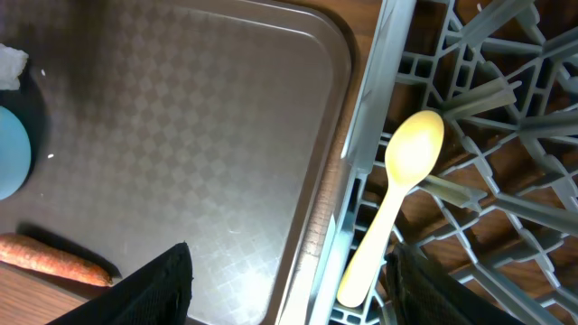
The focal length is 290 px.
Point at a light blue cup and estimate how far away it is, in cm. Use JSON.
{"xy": [14, 143], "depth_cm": 27.9}
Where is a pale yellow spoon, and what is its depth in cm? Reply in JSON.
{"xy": [414, 147], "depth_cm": 18.8}
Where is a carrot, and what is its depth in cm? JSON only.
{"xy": [24, 253], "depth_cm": 27.5}
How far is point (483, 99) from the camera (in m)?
0.145
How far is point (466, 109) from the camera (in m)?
0.166
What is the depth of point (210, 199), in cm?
26.0
